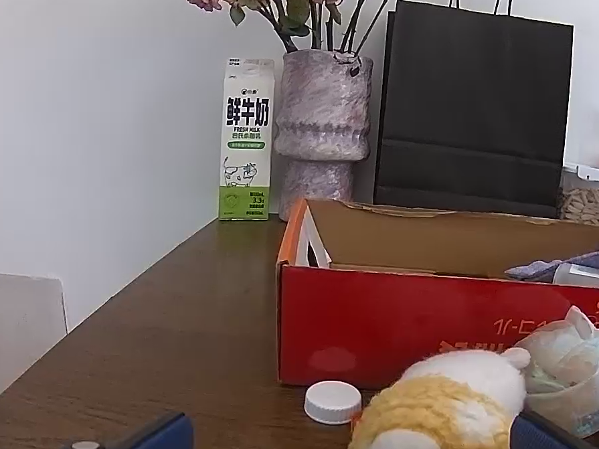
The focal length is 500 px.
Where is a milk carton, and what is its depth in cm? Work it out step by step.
Position in the image: (250, 78)
Endpoints: (221, 138), (271, 140)
Size in the image = sqrt((271 - 221)**2 + (140 - 138)**2) = 50 px
Real size ~ 6.9 cm
Distance = focal length * real size / size in the image = 500 * 6.9 / 50 = 69.0 cm
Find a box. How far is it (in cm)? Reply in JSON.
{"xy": [381, 290], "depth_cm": 25.4}
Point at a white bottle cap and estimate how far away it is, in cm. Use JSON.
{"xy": [332, 401], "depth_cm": 24.9}
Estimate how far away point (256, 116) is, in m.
0.65
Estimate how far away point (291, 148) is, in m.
0.64
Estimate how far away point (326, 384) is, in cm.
26.4
